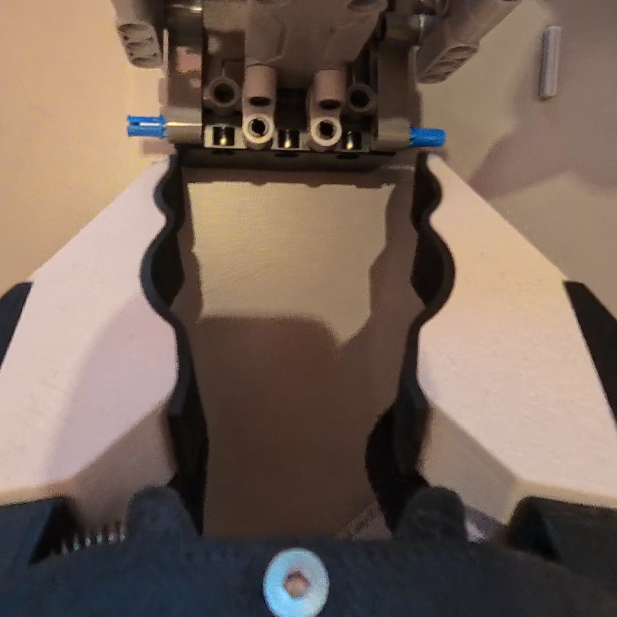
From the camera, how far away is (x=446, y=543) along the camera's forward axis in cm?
5.7

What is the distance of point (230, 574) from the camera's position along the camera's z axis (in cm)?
5.5

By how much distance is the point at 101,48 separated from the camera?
0.463 feet

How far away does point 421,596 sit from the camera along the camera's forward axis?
54 millimetres

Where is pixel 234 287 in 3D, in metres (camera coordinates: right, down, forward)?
(-0.021, -0.008, 0.154)

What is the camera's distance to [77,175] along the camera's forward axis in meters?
0.144

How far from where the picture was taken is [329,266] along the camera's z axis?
158 mm

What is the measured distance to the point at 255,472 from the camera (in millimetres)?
160

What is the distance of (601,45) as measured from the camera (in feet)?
0.540

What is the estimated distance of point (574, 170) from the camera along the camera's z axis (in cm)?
16.7
